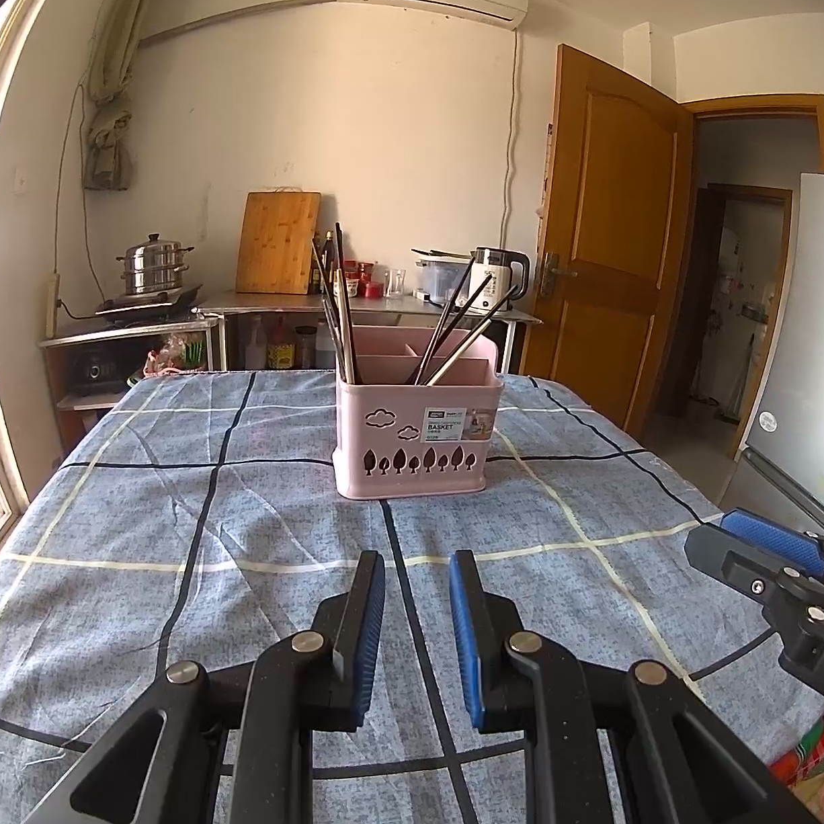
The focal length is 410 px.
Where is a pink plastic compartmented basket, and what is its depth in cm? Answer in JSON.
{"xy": [404, 441], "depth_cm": 36.9}
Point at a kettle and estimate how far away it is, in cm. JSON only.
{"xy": [490, 263], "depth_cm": 130.6}
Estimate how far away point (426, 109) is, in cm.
131.2
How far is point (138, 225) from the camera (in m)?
1.253
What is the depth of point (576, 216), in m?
1.338
